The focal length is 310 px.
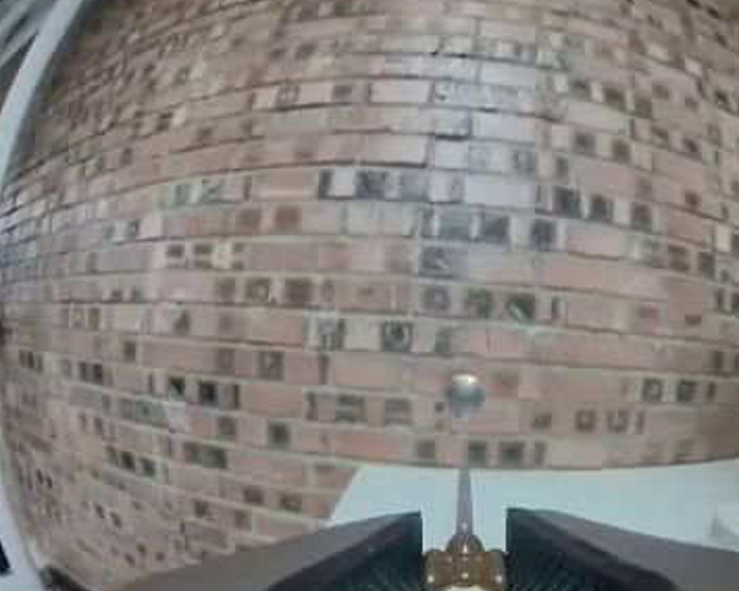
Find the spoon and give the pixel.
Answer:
[463,440]

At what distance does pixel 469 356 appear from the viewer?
0.47 meters

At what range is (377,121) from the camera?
0.55 metres

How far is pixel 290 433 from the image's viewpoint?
52.7 centimetres

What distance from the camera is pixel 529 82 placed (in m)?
0.49

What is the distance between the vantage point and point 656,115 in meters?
0.42

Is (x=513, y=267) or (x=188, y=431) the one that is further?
(x=188, y=431)

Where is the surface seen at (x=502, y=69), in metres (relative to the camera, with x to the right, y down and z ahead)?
(0.216, -0.435, 0.503)

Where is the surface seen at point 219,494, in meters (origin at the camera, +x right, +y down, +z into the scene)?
(-0.319, 0.370, 0.554)

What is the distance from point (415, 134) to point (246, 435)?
603 millimetres

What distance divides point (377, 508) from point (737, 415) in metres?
0.72

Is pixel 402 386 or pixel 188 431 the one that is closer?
pixel 402 386

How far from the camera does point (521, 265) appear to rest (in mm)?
461

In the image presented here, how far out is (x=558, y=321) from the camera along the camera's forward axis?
43.7cm

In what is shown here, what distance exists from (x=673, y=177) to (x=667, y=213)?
0.266ft

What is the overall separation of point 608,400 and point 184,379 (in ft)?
2.55

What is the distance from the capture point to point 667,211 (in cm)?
40.2
